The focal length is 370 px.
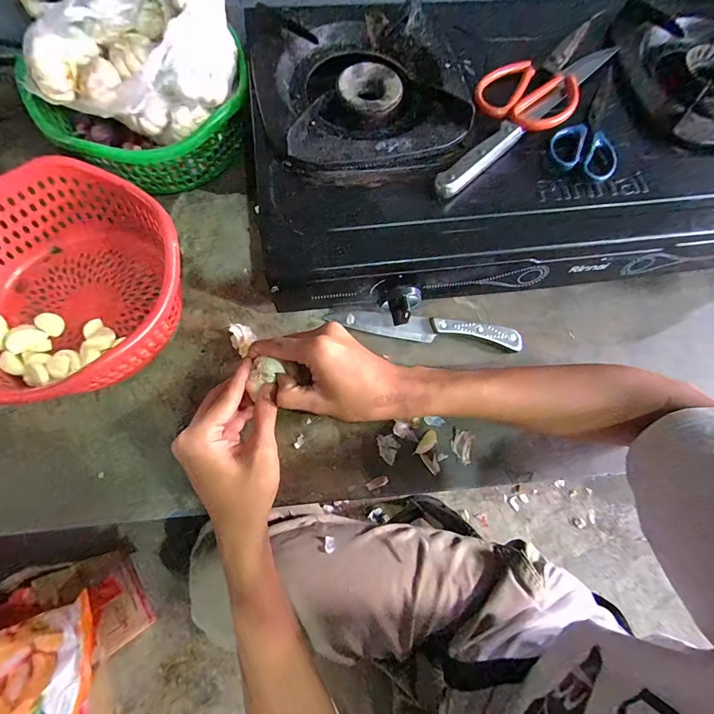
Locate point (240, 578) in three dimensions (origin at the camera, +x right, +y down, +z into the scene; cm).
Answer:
(-9.0, 17.1, 28.3)

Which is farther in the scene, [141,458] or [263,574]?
[141,458]

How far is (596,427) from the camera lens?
32.9cm

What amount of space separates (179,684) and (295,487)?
0.993 m

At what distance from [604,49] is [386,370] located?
1.494ft

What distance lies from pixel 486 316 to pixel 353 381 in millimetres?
194

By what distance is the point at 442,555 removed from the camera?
18.26 inches

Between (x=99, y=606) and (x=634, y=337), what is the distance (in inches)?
43.65

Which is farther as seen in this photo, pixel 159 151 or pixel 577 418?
pixel 159 151

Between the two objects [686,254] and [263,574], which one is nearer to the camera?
[263,574]

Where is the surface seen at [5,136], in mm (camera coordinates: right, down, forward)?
(-482, -303, 501)

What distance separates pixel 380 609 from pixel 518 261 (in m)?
0.400

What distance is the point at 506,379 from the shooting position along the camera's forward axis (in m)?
0.332

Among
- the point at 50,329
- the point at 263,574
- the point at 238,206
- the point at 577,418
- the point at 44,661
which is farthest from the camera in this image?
the point at 44,661

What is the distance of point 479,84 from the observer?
386 mm

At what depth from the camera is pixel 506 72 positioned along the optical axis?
0.388 meters

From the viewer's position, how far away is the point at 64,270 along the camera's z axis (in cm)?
39.6

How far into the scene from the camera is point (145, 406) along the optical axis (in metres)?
0.358

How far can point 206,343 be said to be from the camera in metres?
0.385

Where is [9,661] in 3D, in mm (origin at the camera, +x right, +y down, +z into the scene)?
(-553, 486, 582)

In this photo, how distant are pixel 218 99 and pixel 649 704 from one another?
0.575 m

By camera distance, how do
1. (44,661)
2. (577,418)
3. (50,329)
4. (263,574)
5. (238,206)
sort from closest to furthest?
(263,574) < (577,418) < (50,329) < (238,206) < (44,661)

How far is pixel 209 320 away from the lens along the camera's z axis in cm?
39.3
